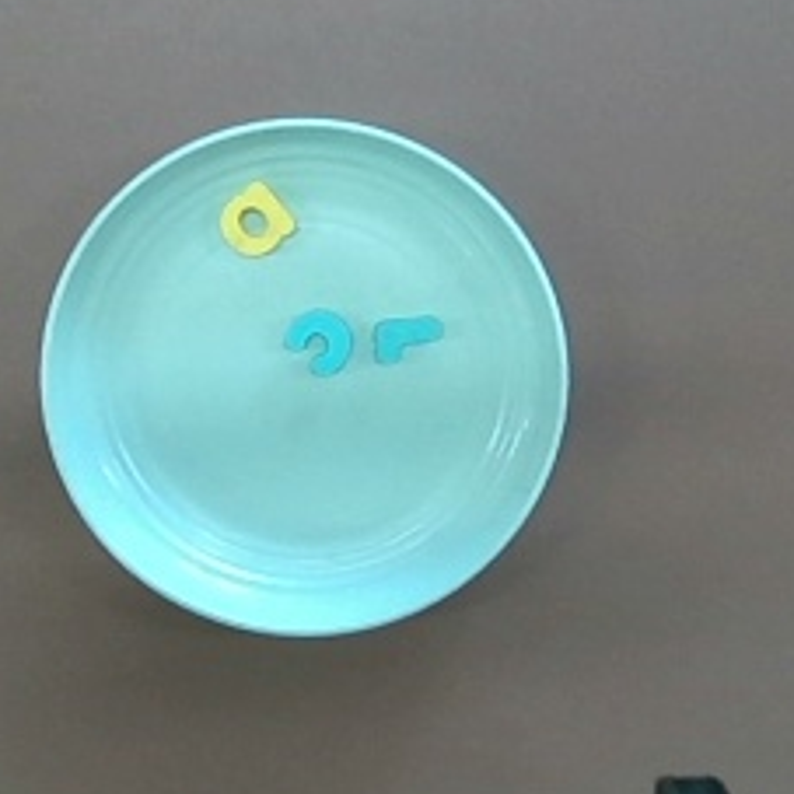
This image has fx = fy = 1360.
Can I get the width of the plate seen at [320, 487]? A rough figure will do.
20cm

Estimate depth: the plate seen at [320, 487]. A rough figure will do.
53cm

